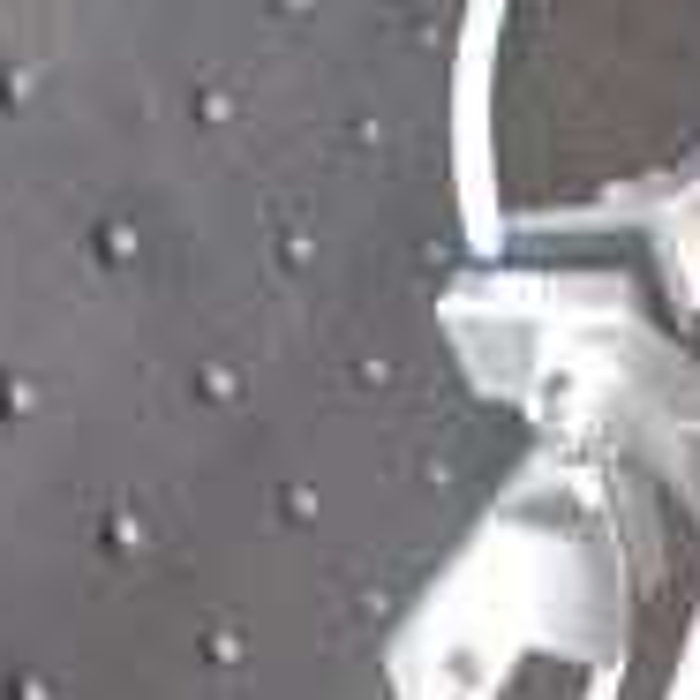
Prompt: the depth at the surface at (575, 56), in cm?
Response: 19.9

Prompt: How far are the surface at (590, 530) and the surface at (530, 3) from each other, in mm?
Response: 97

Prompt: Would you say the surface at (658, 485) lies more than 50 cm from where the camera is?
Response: no

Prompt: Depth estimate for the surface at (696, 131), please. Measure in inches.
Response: 9.7

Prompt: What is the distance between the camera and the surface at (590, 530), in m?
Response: 0.156

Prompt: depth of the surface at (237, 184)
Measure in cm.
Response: 13.4

